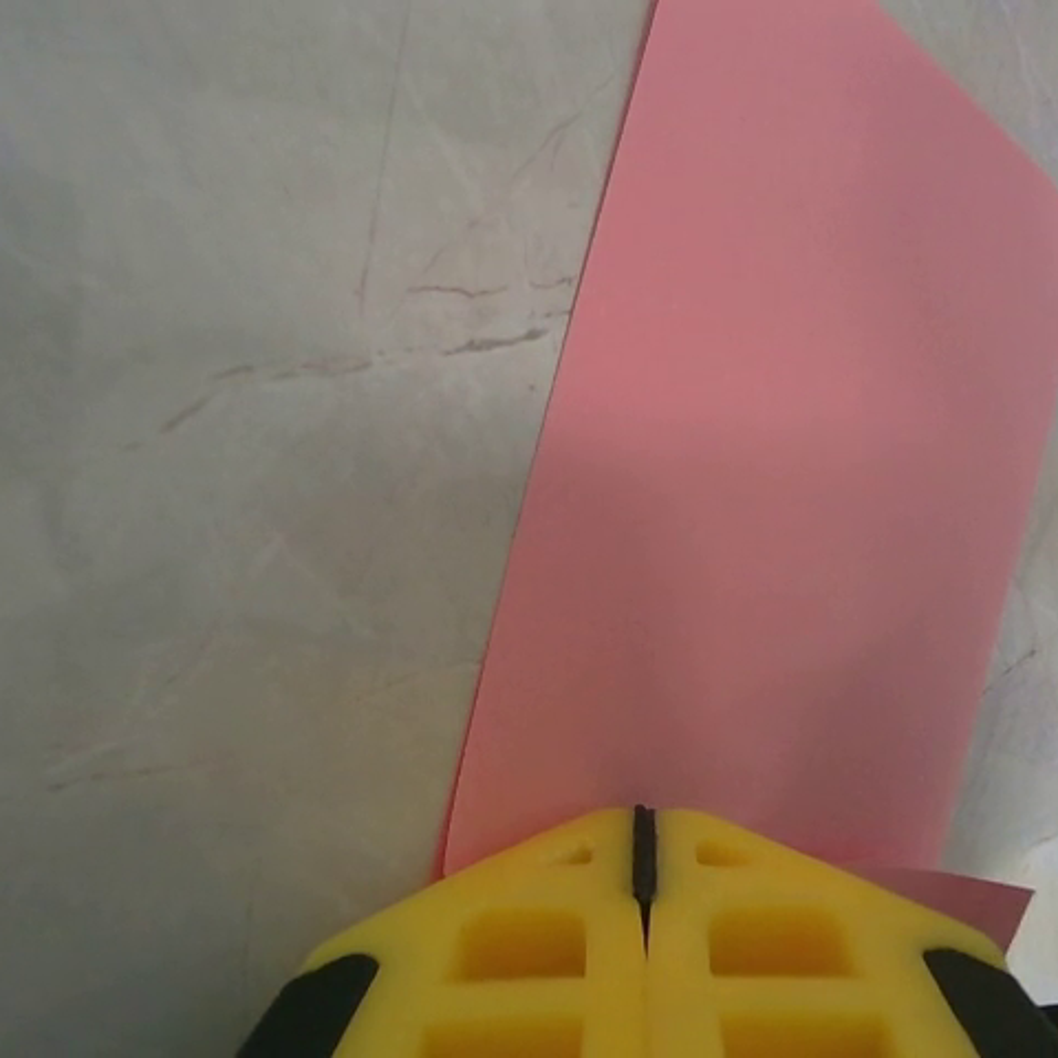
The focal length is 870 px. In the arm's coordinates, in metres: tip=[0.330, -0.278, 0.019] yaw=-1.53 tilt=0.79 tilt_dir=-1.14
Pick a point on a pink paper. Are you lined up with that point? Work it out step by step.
Pink paper: pixel (829, 298)
Going straight down, the gripper lands at: (626, 848)
Offset right in the picture ~ 0.030 m
Offset up in the picture ~ 0.060 m
Picture right, in the arm's axes = (cos(yaw), sin(yaw)) = (cos(-1.53), sin(-1.53)) = (0.041, -0.999)
Picture up, in the arm's axes = (-sin(yaw), cos(yaw)) = (0.999, 0.041)
Move = offset right * picture right + offset up * picture up = 0.030 * (0.041, -0.999) + 0.060 * (0.999, 0.041) = (0.061, -0.028) m
New position = tip + move = (0.330, -0.278) + (0.061, -0.028) = (0.391, -0.306) m
Length of the move = sqrt(0.061**2 + (-0.028)**2) = 0.067 m
Lined up (within 0.02 m)? 0.067 >= 0.02, so no
